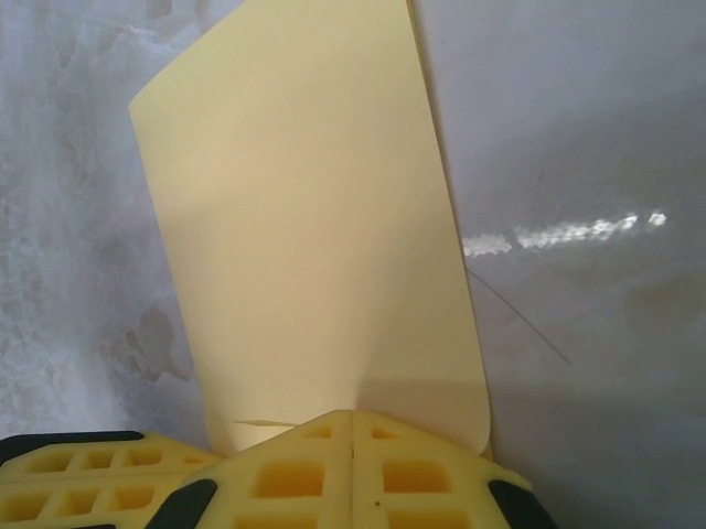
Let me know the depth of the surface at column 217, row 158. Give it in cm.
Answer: Approximately 11.2 centimeters.
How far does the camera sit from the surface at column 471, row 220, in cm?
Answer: It's roughly 7.2 centimeters from the lens.
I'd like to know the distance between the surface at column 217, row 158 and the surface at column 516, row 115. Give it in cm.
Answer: 7.6 centimeters
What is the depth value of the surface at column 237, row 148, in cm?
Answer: The surface at column 237, row 148 sits about 10.6 centimeters away.
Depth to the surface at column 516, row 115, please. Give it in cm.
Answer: Its depth is about 6.5 centimeters.
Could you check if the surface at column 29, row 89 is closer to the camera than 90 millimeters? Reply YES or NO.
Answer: NO
